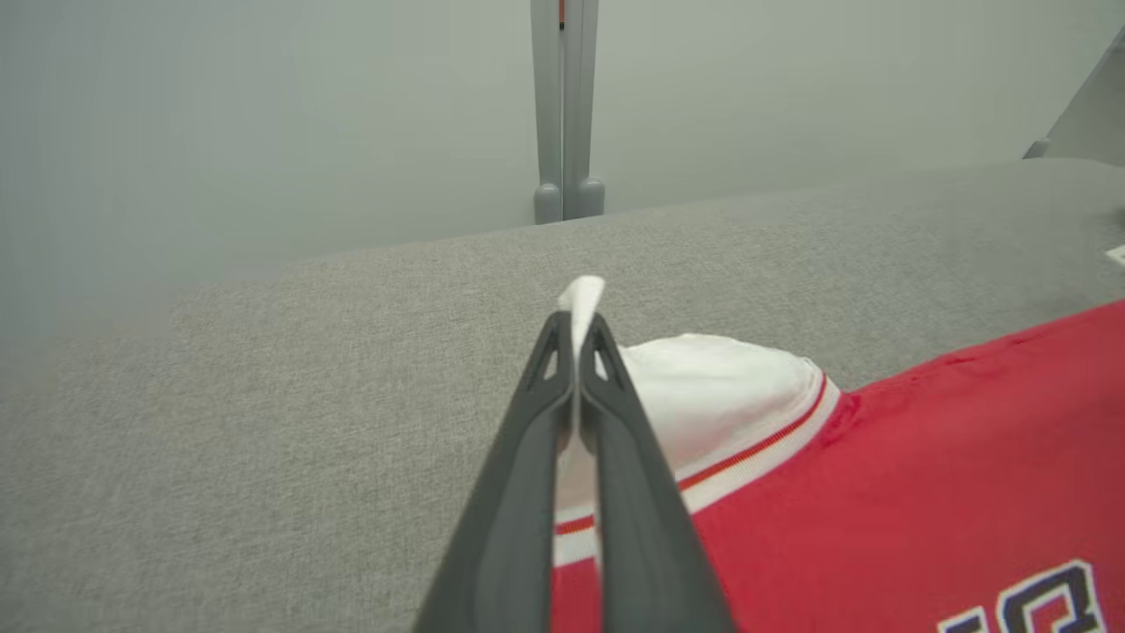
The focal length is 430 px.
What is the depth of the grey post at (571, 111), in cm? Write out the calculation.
True size ≈ 7.3 cm
Edge pixels: (535, 112), (591, 111)
Apparent size = √((591 − 535)² + (112 − 111)²) = 56 px
Distance = focal length × true size / apparent size = 430 × 7.3 / 56 = 56.1 cm
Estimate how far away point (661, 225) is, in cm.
31.7
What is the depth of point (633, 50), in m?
0.513
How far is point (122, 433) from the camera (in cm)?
19.1
